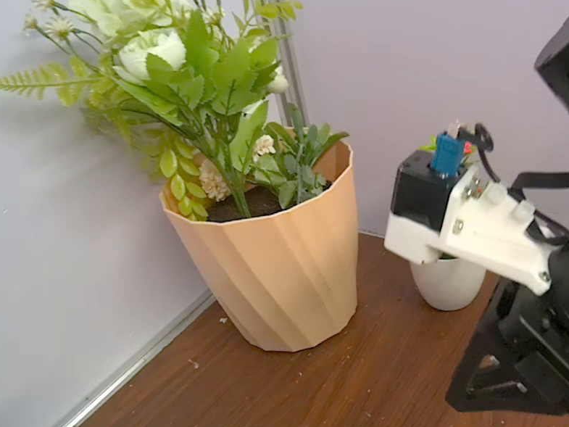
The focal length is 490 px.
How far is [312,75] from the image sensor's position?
70.7 cm

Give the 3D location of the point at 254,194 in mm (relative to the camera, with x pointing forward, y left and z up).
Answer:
(549, 26, 13)

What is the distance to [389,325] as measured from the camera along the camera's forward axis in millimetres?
558

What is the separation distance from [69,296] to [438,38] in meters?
0.480

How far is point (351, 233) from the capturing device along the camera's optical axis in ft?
1.738

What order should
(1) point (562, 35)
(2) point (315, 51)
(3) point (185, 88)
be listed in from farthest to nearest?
(2) point (315, 51) > (3) point (185, 88) > (1) point (562, 35)

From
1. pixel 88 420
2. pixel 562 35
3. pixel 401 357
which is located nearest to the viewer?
pixel 562 35

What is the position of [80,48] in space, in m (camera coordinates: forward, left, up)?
(0.492, 0.162, 0.122)

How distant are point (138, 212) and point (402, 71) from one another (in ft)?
1.138

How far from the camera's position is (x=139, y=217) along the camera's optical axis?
61.4cm

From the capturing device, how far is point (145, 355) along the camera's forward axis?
62.3 centimetres

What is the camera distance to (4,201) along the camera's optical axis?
51.5 centimetres

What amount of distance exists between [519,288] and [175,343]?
489mm

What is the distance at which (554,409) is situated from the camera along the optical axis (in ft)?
0.754

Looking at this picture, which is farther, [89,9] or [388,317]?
[388,317]

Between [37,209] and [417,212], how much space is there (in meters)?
0.410

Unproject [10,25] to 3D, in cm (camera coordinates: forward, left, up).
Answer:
(50.6, 21.8, 13.7)

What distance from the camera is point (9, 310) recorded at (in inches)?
20.81

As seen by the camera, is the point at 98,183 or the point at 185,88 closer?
the point at 185,88

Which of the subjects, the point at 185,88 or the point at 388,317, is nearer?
the point at 185,88

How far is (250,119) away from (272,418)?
0.909 feet

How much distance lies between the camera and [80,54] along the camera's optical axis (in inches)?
19.45

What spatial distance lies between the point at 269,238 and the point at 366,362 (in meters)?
0.173
